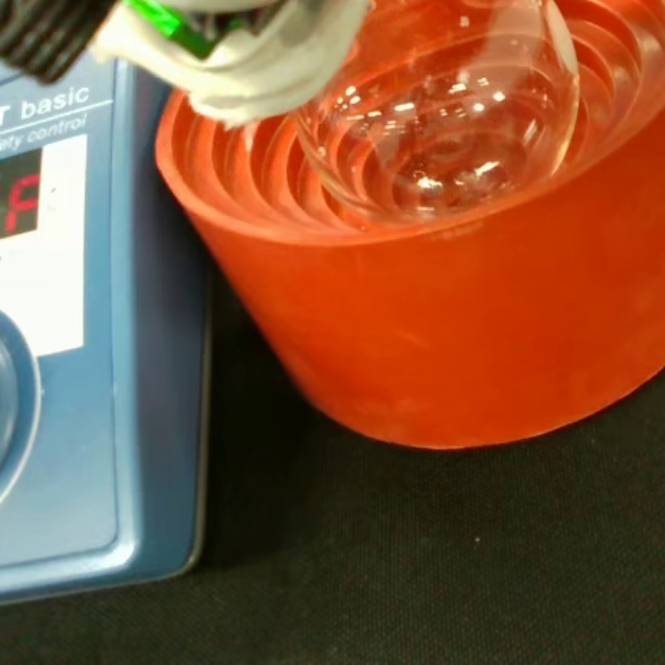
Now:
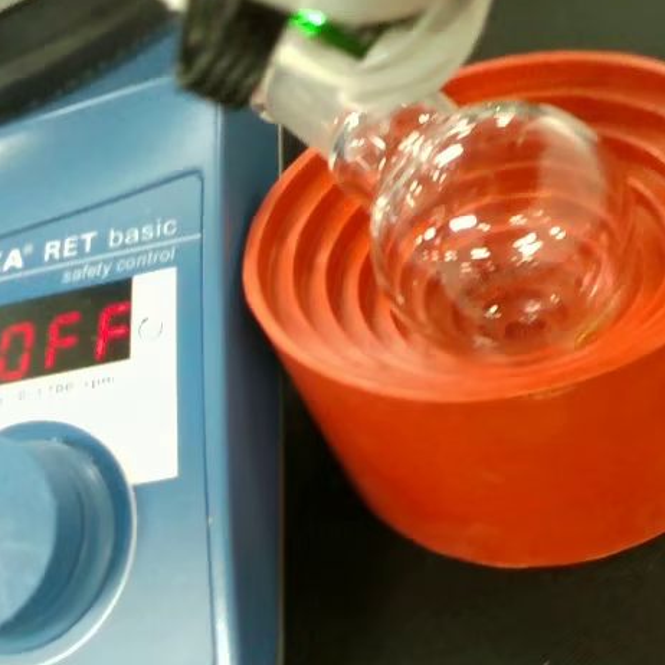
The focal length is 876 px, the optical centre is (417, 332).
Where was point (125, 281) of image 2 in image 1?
[36, 151]
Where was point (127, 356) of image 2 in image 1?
[34, 227]
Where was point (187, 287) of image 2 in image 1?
[97, 153]
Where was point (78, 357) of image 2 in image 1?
out of view
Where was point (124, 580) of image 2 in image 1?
[27, 452]
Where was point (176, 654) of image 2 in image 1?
[78, 524]
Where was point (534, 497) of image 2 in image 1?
[459, 360]
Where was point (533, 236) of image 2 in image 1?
[460, 87]
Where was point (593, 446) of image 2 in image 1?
[515, 298]
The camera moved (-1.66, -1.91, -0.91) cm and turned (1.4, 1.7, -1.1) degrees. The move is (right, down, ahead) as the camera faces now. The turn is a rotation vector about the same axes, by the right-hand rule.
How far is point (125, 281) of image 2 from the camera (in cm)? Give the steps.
In image 1: (36, 151)
Lens distortion: small
With the camera's turn undone = (36, 151) rotated by (-1.4, -1.7, 1.1) degrees = (10, 163)
Parallax in y = 163 - 281 = -118 px
Pixels from centre = 163 - 332 = -169 px
Depth = (focal length * move down - pixels from centre * move ahead) / parallax = (876 * (-1.91) - (-169) * (-0.91)) / (-118) = (-1673.16 - 153.79) / (-118) = -1826.95 / (-118) = 15.5 cm
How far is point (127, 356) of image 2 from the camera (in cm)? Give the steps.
In image 1: (34, 227)
Lens distortion: small
With the camera's turn undone = (34, 227) rotated by (-1.4, -1.7, 1.1) degrees = (6, 240)
Parallax in x = 6 - 127 = -121 px
Pixels from centre = 6 - 417 = -411 px
Depth = (focal length * move right - pixels from centre * move ahead) / parallax = (876 * (-1.66) - (-411) * (-0.91)) / (-121) = (-1454.16 - 374.01) / (-121) = -1828.17 / (-121) = 15.1 cm
